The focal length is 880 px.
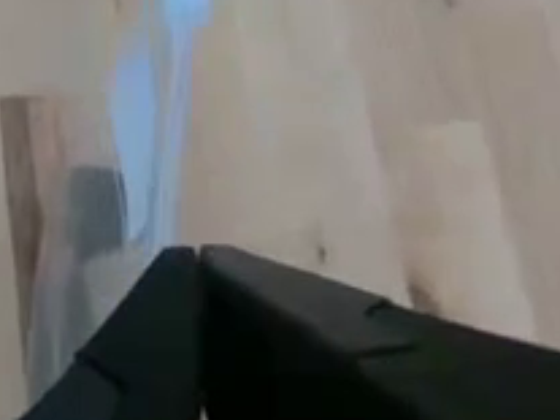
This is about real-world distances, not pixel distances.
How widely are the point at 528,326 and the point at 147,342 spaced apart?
268 mm

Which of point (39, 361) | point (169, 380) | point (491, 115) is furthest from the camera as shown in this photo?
point (491, 115)

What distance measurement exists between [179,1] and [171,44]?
18 millimetres

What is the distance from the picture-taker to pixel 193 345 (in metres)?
0.078

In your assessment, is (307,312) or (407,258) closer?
(307,312)

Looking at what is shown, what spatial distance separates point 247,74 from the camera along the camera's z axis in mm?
310

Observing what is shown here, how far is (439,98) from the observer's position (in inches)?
13.30

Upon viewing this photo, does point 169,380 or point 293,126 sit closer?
point 169,380

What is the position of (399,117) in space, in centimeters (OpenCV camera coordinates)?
(4.1, -3.4, 32.9)

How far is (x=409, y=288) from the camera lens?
312 mm

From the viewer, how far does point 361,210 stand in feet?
1.027

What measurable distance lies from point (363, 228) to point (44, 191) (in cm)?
11.0

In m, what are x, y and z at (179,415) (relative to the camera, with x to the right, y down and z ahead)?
(-0.008, 0.015, 0.066)

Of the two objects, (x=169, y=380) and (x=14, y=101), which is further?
(x=14, y=101)

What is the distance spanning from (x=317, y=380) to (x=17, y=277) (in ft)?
0.674

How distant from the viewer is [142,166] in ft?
0.939

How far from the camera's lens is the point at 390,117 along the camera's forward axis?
32.7cm

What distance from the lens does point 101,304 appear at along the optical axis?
27.0 cm

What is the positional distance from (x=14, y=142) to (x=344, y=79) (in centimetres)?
12.2

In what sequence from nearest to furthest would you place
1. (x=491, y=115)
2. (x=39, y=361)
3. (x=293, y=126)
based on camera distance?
(x=39, y=361) < (x=293, y=126) < (x=491, y=115)

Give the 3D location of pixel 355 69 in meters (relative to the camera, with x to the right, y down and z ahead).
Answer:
(0.026, -0.052, 0.328)

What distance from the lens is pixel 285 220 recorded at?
0.301 meters

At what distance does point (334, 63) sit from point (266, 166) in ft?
0.164
